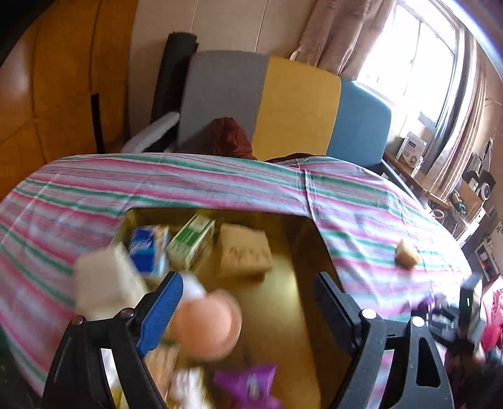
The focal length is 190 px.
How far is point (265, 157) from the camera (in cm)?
93.7
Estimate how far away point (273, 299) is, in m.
0.238
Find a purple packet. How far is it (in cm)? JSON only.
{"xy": [248, 382], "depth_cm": 12.8}
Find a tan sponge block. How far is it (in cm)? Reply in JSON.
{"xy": [244, 250], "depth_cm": 23.9}
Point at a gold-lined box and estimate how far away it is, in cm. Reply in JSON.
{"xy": [283, 302], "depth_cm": 23.7}
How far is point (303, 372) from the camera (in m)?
0.168
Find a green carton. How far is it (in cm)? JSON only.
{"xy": [190, 241], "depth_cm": 23.5}
